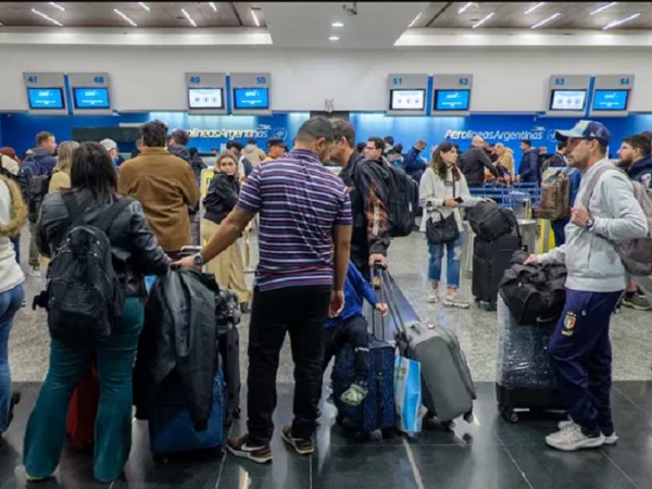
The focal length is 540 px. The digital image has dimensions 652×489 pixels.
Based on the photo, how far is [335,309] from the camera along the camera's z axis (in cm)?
301

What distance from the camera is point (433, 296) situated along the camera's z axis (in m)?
5.99

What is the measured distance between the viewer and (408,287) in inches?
262

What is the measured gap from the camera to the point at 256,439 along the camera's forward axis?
9.57 ft

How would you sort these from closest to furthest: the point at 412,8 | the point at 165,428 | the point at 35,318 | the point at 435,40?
the point at 165,428, the point at 35,318, the point at 412,8, the point at 435,40

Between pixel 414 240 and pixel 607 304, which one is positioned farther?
pixel 414 240

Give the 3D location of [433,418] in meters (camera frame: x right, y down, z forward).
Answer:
(0.67, 1.10, 3.41)

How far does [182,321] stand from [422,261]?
19.4ft

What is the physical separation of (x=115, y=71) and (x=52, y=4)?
7.96 ft

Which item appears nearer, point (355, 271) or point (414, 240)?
point (355, 271)

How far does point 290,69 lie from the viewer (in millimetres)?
12281

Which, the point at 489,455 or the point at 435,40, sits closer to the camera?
the point at 489,455

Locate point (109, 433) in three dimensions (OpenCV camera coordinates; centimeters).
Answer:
(-108, 94, 268)

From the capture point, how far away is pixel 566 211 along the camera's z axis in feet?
14.2

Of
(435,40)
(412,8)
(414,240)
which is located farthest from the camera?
(435,40)

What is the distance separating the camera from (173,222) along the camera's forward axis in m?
3.93

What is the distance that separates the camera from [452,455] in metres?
3.03

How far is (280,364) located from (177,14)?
8819 mm

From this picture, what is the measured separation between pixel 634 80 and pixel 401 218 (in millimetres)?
11512

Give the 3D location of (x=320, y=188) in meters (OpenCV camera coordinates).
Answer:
(-0.03, -0.27, 2.63)

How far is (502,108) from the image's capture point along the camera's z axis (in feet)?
41.8

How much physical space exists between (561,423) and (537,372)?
313mm

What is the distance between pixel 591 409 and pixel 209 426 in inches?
83.6
